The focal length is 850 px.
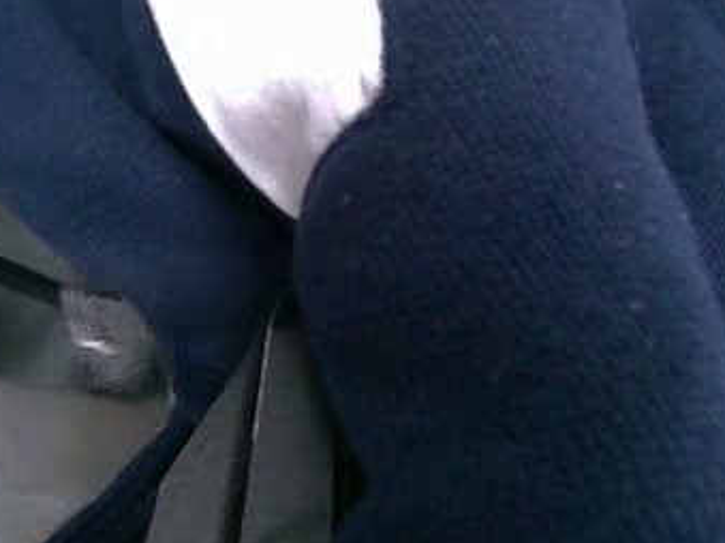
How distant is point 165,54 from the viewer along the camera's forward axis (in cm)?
8.8

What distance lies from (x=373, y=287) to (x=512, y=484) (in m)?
0.017

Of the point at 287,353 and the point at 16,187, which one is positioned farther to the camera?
the point at 16,187

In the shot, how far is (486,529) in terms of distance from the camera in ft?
0.189

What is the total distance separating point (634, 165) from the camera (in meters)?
0.063

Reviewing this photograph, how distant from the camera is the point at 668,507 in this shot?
56 mm

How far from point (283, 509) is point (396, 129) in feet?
0.098

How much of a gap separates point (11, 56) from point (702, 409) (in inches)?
3.42

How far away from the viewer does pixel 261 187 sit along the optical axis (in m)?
0.082

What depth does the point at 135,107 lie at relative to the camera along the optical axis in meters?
0.096

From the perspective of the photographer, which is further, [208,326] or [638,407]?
[208,326]

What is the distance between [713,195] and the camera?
89mm

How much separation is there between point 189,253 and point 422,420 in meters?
0.041

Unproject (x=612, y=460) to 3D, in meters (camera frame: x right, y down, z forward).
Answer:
(0.016, 0.012, 0.056)

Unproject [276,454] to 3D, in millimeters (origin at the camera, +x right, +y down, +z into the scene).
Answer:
(-7, 14, 66)

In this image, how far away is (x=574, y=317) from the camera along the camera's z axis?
5.8 cm

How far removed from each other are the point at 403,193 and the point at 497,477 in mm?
21

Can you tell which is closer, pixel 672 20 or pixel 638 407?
pixel 638 407

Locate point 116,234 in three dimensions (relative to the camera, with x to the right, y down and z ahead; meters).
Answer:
(-0.028, -0.004, 0.095)

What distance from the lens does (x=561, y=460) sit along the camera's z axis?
0.057 metres
